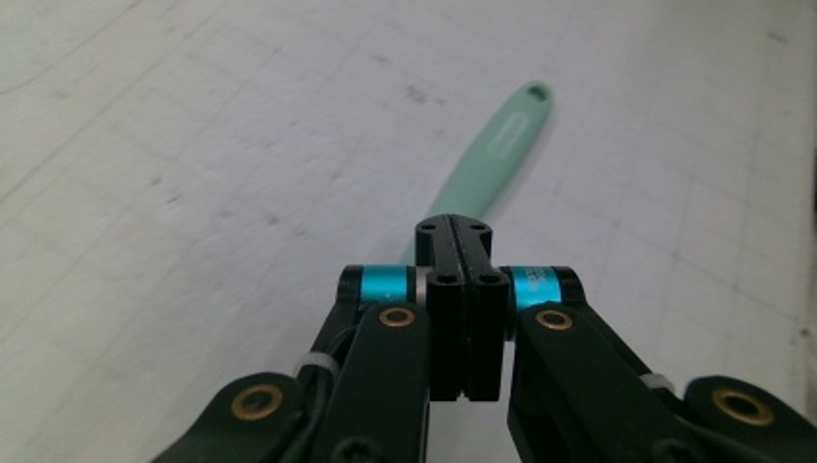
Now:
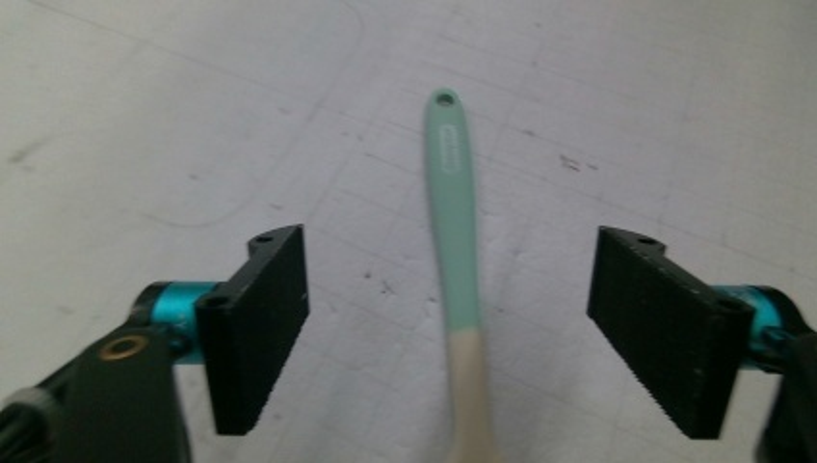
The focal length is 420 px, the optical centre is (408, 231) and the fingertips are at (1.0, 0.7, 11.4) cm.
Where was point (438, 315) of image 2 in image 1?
[227, 231]
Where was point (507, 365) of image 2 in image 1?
[294, 291]
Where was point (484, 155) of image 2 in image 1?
[325, 75]
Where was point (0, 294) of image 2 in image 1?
out of view
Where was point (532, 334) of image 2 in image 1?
[331, 262]
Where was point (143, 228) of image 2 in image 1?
out of view
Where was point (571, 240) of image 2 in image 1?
[398, 170]
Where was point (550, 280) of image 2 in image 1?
[364, 208]
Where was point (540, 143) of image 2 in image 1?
[389, 71]
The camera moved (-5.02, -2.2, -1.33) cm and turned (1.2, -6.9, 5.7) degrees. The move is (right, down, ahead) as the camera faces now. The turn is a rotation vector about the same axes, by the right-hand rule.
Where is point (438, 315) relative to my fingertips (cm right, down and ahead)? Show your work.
In image 1: (227, 231)
Lens distortion: small
Corrected for the turn = (227, 231) rotated by (-1.2, 6.9, -5.7) degrees = (285, 254)
Disparity in x = 285 − 438 = -153 px
Pixels from centre = 285 − 408 = -123 px
Depth = (focal length × move right − pixels from centre × move ahead) ÷ disparity = (420 × (-5.02) − (-123) × (-1.33)) ÷ (-153) = (-2108.4 − 163.59) ÷ (-153) = -2271.99 ÷ (-153) = 14.8 cm
Right of the camera = (x − centre x) × depth ÷ focal length = (438 − 408) × 14.8 ÷ 420 = 1.1 cm
Down from the camera = (y − centre y) × depth ÷ focal length = (315 − 231) × 14.8 ÷ 420 = 3.0 cm
From the fingertips = (right, down, depth) − fingertips = (1.1, 3.0, 14.8) − (1.0, 0.7, 11.4) = (0.1, 2.3, 3.4) cm
If I closed now, would that point be between the fingertips? no
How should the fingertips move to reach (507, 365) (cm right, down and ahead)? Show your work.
In image 1: (294, 291)
Lens distortion: small
Corrected for the turn = (294, 291) rotated by (-1.2, 6.9, -5.7) degrees = (353, 307)
Disparity in x = 353 − 507 = -154 px
Pixels from centre = 353 − 408 = -55 px
Depth = (focal length × move right − pixels from centre × move ahead) ÷ disparity = (420 × (-5.02) − (-55) × (-1.33)) ÷ (-154) = (-2108.4 − 73.15) ÷ (-154) = -2181.55 ÷ (-154) = 14.2 cm
Right of the camera = (x − centre x) × depth ÷ focal length = (507 − 408) × 14.2 ÷ 420 = 3.3 cm
Down from the camera = (y − centre y) × depth ÷ focal length = (365 − 231) × 14.2 ÷ 420 = 4.5 cm
From the fingertips = (right, down, depth) − fingertips = (3.3, 4.5, 14.2) − (1.0, 0.7, 11.4) = (2.3, 3.8, 2.8) cm
If I closed now, would that point be between the fingertips? no
